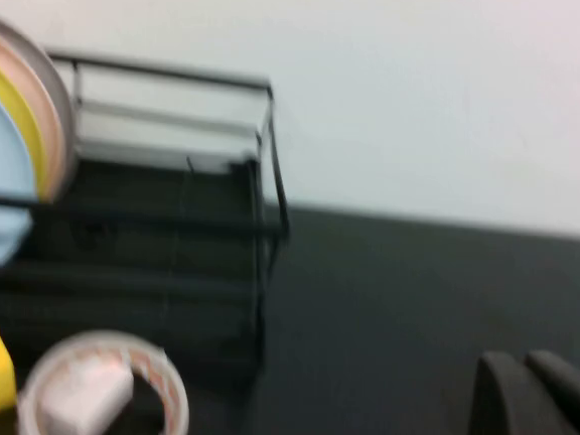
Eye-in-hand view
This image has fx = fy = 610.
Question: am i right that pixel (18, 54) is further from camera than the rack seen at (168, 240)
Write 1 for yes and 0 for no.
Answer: 0

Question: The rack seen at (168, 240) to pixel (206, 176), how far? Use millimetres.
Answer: I get 136 mm.

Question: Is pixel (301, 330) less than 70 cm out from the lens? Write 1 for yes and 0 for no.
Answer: 1

